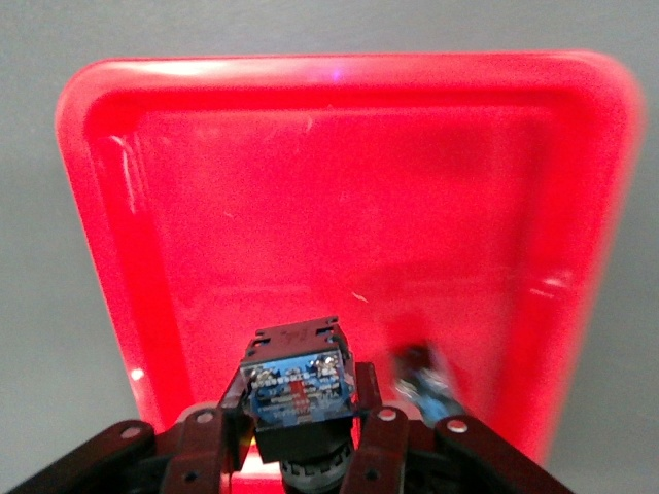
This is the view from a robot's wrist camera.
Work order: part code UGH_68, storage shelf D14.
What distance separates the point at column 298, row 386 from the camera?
13.1 cm
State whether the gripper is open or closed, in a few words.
Closed around an object
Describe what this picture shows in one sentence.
A robot gripper holds a small black and blue object with exposed electronics over a red plastic tray on a grey surface, with another blurry dark and blue object near the tray's lower edge.
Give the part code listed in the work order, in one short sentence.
The part code is UGH_68.
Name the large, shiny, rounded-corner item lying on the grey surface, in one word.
Tray
